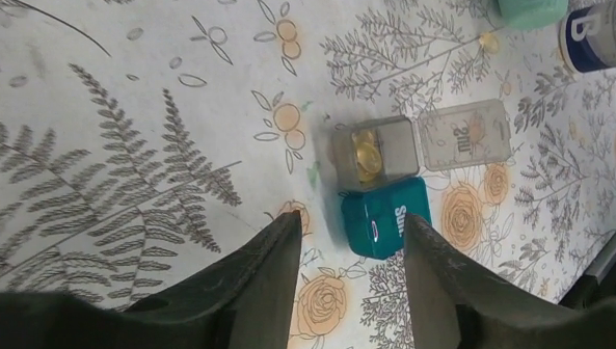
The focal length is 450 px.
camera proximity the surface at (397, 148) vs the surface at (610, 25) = surface at (397, 148)
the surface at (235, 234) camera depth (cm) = 17.5
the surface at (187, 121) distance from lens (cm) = 16.5
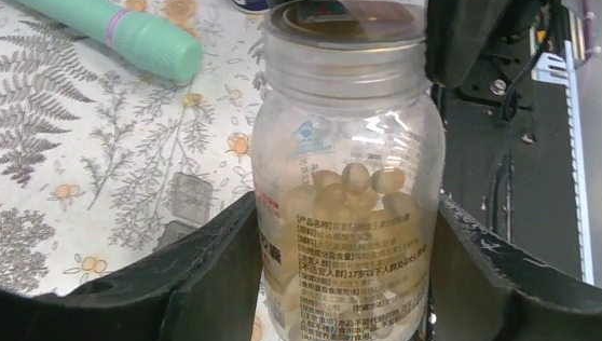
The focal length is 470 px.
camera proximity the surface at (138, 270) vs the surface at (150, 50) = surface at (138, 270)
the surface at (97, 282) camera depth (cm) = 8.2
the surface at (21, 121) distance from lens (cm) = 38.8
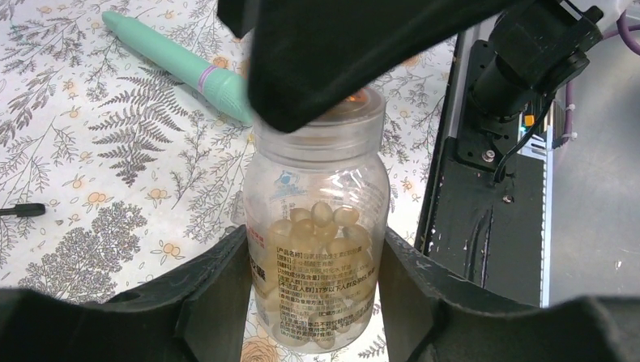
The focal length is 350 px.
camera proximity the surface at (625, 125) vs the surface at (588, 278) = surface at (588, 278)
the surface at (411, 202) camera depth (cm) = 37.9
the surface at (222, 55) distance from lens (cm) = 44.0
